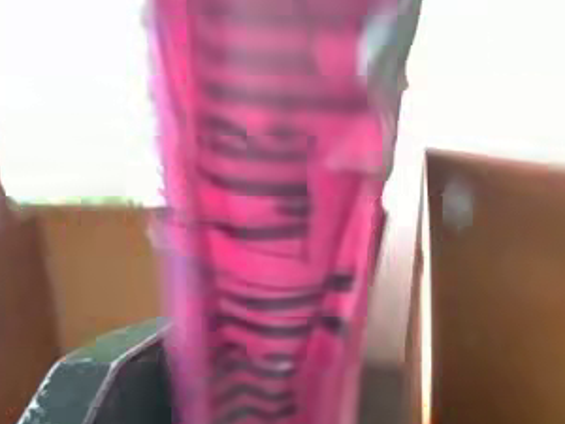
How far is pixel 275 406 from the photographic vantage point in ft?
0.230

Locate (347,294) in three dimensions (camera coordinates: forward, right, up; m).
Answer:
(0.068, 0.006, -0.008)

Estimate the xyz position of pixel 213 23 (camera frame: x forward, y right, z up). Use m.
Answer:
(0.061, -0.005, 0.015)

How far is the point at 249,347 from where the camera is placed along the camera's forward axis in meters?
0.068

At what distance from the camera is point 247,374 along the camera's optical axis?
69 mm

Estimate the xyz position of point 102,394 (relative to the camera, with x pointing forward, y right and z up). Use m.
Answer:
(0.072, -0.017, -0.018)

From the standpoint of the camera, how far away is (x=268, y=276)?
6.6 cm

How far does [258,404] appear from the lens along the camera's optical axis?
0.070m

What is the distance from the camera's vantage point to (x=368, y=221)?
67 mm

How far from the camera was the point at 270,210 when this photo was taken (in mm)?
64

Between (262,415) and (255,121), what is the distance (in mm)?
28

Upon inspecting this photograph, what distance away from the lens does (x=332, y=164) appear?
6.4 centimetres

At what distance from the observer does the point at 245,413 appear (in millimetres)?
70
